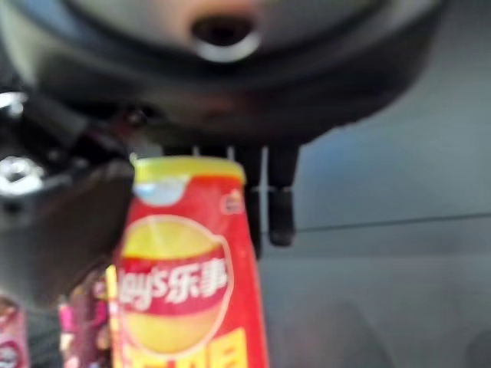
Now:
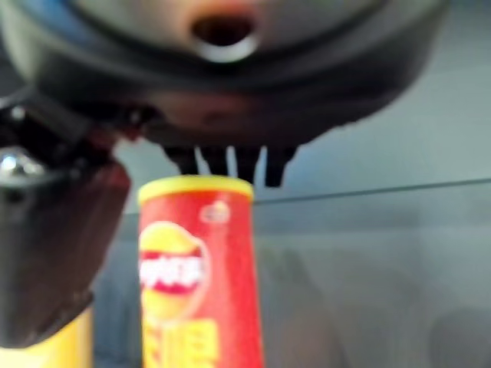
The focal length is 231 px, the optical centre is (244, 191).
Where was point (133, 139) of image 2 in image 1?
on the gripper
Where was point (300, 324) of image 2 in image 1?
[354, 334]
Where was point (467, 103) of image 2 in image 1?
out of view
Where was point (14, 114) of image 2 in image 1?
on the gripper
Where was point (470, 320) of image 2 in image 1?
out of view
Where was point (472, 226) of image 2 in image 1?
out of view
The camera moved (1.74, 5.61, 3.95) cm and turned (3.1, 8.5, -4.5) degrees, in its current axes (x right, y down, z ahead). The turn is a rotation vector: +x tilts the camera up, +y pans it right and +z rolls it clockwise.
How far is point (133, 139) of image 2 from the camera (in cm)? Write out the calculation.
Same point in image 1: it moves with the camera, so can't triangulate
Depth ≈ 7.7 cm
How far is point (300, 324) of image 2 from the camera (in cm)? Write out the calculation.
Same point in image 1: (354, 334)
Lens distortion: small
With the camera's turn undone = (354, 334) rotated by (-3.1, -8.5, 4.5) degrees = (306, 350)
Shift in y = 350 − 324 = 26 px
Pixels from centre = 350 − 191 = 159 px
Depth = (focal length × move down − pixels from centre × move ahead) ÷ shift = (231 × 5.61 − 159 × 3.95) ÷ 26 = (1295.91 − 628.05) ÷ 26 = 667.86 ÷ 26 = 25.7 cm
